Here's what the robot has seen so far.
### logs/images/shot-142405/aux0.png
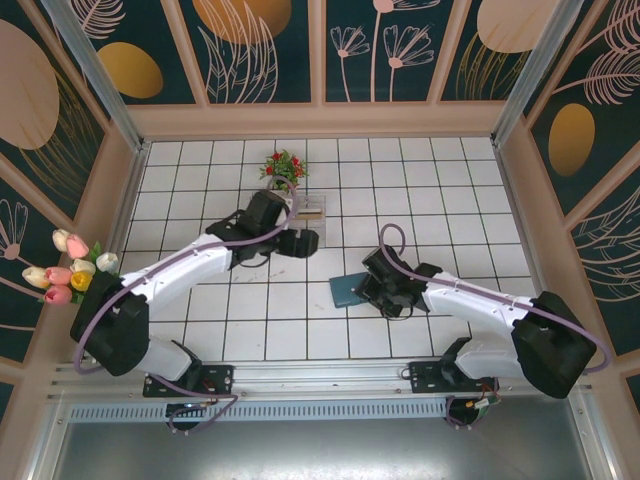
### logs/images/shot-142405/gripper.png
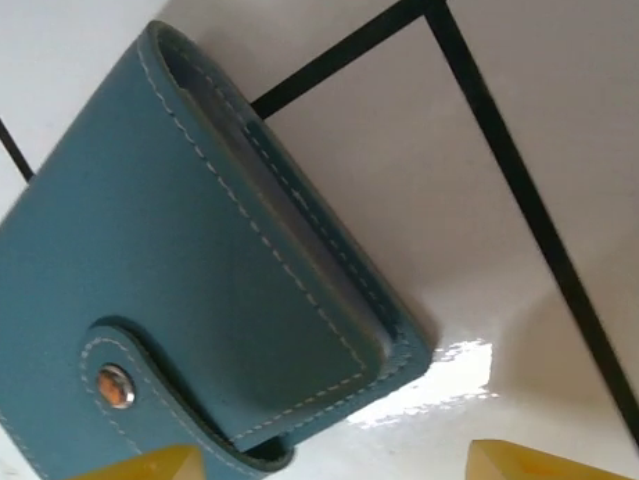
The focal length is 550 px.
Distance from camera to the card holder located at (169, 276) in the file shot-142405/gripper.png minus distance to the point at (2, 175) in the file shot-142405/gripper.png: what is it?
-3.5 cm
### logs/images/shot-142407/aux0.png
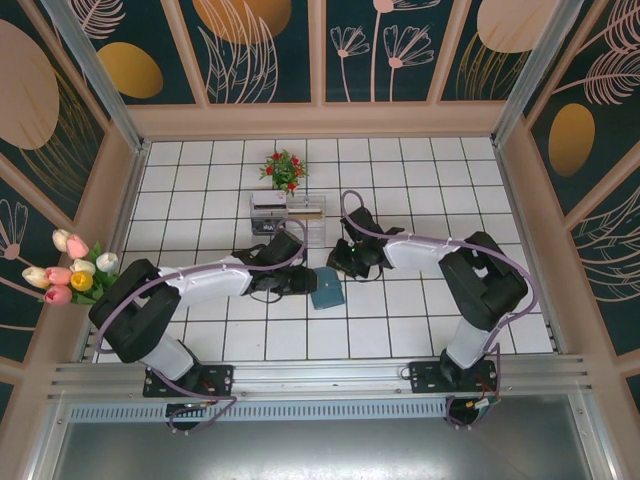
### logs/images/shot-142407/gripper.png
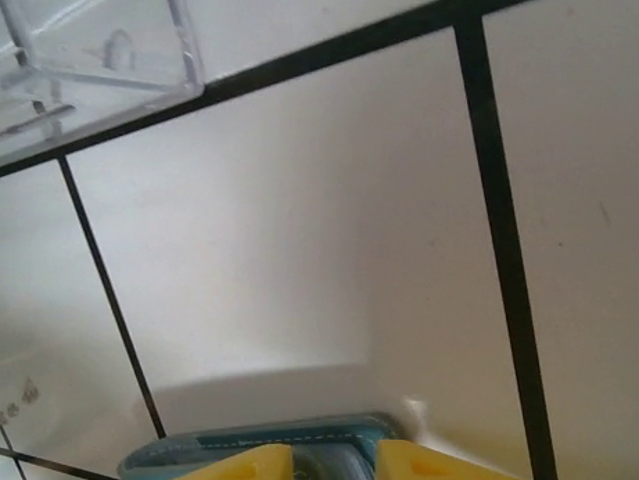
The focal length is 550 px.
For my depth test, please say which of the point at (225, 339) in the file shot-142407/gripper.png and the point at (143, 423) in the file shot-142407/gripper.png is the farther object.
the point at (143, 423) in the file shot-142407/gripper.png
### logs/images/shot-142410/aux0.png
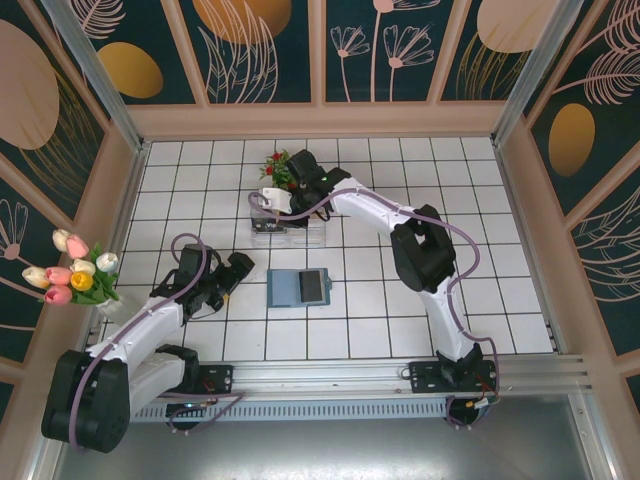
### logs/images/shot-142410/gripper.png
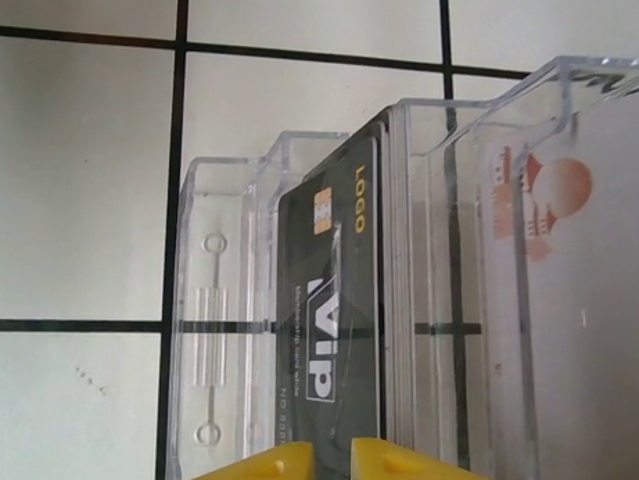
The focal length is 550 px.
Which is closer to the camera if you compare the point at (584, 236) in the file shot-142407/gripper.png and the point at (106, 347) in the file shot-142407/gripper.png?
the point at (584, 236) in the file shot-142407/gripper.png
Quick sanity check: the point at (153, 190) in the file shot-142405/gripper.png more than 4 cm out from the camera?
yes
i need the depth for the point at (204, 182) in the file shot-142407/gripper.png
10.8 cm
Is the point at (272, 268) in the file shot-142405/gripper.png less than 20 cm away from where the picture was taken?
yes
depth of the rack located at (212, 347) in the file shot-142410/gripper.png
17.6 cm
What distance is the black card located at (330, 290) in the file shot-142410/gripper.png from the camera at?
12.7 cm
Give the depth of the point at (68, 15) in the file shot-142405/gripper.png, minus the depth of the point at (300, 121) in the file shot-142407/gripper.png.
2.3 cm
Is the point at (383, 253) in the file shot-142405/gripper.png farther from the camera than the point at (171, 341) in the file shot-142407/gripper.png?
no
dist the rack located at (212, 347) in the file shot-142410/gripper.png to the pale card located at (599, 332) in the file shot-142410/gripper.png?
11.6 cm
